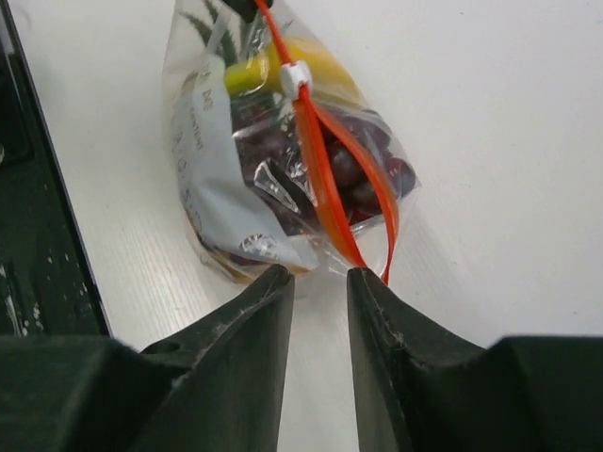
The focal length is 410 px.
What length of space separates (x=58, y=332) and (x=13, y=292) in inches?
2.28

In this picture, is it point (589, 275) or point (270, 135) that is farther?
point (589, 275)

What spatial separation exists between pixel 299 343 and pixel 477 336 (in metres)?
0.157

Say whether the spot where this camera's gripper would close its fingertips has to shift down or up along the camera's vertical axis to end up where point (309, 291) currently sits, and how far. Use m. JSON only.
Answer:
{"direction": "down", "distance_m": 0.041}

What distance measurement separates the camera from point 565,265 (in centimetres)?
36.4

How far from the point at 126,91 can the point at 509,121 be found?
0.406 meters

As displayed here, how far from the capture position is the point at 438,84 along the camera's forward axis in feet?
1.412

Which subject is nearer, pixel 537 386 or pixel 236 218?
pixel 537 386

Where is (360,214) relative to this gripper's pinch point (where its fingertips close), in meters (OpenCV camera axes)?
(0.020, -0.023, 0.030)

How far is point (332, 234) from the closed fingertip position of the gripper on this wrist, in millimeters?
25

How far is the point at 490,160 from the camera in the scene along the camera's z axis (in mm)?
401

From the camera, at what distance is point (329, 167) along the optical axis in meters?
0.164

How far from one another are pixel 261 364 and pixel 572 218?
1.329 ft

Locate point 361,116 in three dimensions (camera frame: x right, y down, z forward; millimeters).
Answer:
(28, -50, 184)

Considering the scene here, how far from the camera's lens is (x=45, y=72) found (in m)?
0.451

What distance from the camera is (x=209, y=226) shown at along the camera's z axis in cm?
19.2

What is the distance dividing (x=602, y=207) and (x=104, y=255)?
1.577ft

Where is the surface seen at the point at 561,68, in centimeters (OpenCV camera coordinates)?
(29.0, -17.6, 43.2)

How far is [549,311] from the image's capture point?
35.2cm

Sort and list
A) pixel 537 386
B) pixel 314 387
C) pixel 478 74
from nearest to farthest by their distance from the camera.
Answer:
1. pixel 537 386
2. pixel 314 387
3. pixel 478 74

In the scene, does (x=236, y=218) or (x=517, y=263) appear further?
(x=517, y=263)

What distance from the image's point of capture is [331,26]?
459 millimetres

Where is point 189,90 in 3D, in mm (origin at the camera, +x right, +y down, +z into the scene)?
(-56, -69, 209)

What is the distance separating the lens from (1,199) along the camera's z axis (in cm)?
40.3

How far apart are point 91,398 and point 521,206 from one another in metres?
0.423

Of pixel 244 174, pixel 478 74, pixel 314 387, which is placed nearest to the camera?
pixel 244 174

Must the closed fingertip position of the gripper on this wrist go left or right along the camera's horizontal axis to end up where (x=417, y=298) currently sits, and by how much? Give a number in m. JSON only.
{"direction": "right", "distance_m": 0.099}
